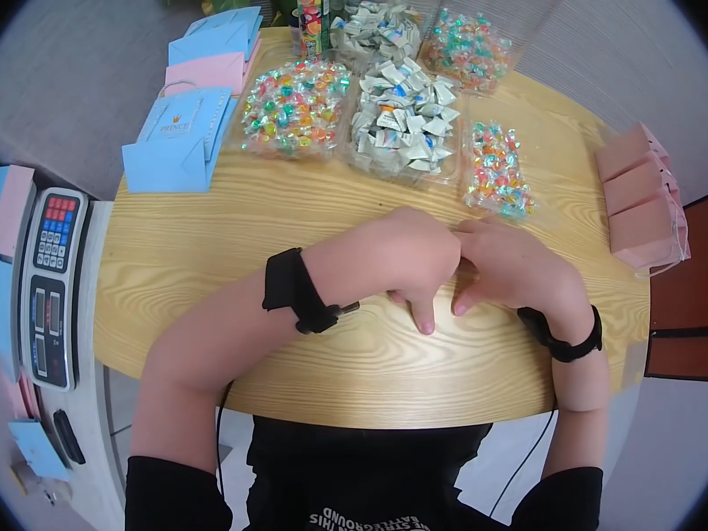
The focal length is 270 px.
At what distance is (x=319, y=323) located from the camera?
0.20 m

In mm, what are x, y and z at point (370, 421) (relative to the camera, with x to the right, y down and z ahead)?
(18, 165, 255)

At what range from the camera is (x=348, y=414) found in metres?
0.25

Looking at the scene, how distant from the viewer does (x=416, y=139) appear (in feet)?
0.79

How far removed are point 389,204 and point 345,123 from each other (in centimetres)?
10.6

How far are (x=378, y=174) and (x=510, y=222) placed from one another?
180mm

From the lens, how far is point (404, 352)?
0.892ft

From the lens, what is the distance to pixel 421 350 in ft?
0.90

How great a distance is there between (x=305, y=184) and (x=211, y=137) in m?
0.13

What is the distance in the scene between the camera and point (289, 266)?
18.5 cm

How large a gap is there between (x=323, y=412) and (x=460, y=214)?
269mm

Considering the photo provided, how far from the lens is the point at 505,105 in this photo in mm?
331

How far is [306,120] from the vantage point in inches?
9.76

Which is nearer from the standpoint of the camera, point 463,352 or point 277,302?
point 277,302

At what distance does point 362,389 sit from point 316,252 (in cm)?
15.7

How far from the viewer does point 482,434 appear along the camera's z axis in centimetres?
38.8

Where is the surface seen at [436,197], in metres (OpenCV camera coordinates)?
(0.097, -0.080, 0.306)

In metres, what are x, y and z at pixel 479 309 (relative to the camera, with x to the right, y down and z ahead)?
(0.144, 0.049, 0.285)

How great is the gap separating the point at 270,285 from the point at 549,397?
1.242ft
